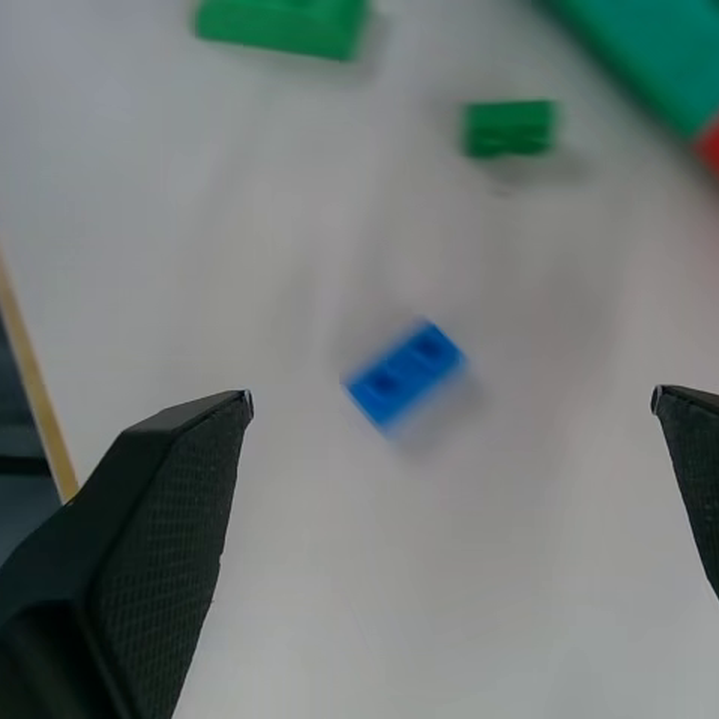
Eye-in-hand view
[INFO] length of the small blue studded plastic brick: 3 cm.
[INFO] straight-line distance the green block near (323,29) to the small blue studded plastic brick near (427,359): 14 cm.
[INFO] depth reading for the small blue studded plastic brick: 17 cm.
